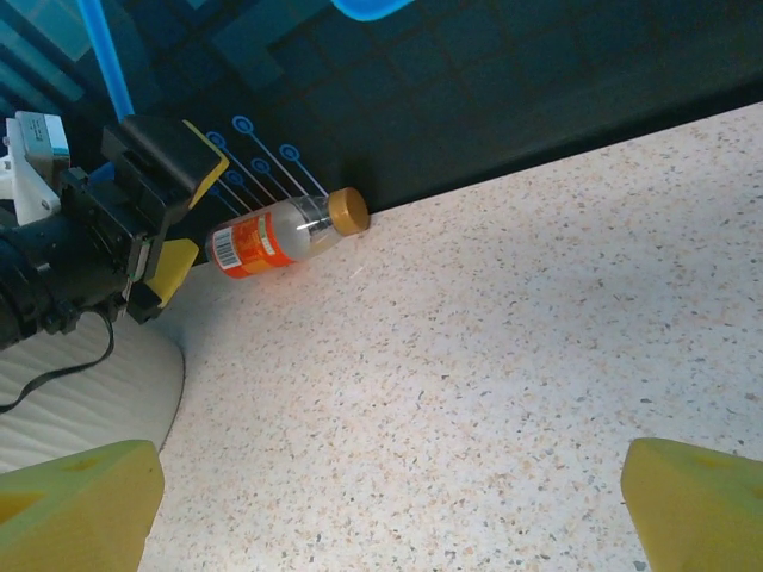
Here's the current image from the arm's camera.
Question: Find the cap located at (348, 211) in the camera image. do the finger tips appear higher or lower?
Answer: lower

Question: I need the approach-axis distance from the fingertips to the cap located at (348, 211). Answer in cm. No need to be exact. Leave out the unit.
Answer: 31

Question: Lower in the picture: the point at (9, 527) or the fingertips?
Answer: the point at (9, 527)

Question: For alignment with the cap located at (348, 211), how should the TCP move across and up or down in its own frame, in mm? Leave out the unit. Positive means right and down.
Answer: (-32, 41)

